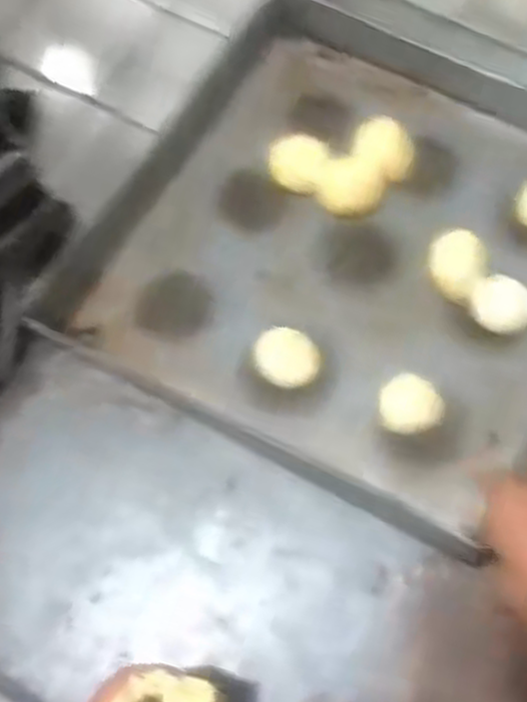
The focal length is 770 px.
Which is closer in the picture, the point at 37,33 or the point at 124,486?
the point at 124,486

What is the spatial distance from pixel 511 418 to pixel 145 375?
0.34 m

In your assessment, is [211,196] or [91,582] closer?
[91,582]

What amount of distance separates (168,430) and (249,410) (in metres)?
0.08

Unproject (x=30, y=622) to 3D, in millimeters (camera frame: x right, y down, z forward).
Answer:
(-197, 234, 695)

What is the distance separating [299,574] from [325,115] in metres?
0.46

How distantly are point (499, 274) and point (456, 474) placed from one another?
197 mm

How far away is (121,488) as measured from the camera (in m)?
0.72

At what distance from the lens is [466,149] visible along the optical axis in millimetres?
775

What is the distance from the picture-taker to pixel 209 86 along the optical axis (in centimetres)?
81.2

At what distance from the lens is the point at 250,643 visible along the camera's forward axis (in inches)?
26.87

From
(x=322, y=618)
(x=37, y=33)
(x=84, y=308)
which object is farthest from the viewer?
(x=37, y=33)

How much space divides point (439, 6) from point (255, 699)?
1.62m

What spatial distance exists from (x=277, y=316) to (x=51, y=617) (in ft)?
1.08

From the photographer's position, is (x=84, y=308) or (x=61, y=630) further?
(x=84, y=308)

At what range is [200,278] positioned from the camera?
0.76m

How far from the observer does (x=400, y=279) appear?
732 mm

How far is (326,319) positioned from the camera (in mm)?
725

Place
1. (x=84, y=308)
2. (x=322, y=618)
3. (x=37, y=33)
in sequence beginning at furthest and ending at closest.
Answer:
1. (x=37, y=33)
2. (x=84, y=308)
3. (x=322, y=618)

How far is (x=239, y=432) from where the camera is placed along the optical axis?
2.339ft

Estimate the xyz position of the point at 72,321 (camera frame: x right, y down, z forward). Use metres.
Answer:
(-0.179, -0.027, 0.769)

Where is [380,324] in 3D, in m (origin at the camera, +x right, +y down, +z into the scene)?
(0.110, -0.024, 0.716)

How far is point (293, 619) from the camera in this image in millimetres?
683
